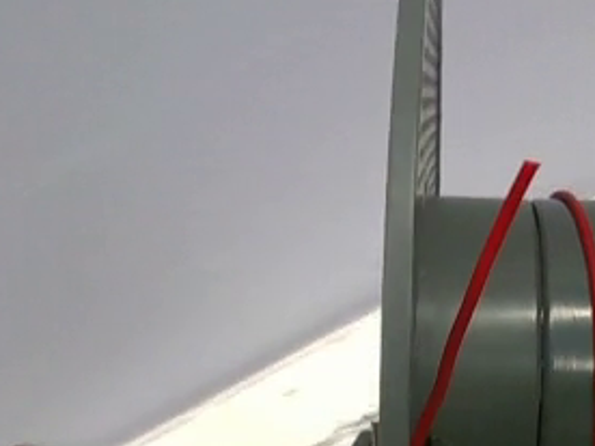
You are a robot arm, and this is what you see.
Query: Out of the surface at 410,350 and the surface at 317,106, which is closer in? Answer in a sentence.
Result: The surface at 410,350 is in front.
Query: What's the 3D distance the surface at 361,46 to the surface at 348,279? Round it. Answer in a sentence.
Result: The distance is about 19 cm.
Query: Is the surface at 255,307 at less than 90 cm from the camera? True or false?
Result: true
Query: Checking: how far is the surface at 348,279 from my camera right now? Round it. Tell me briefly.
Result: Looks like 62 cm.
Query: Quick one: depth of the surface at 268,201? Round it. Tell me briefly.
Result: Looks like 55 cm.
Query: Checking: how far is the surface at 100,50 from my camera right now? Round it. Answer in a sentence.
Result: It's 45 cm away.
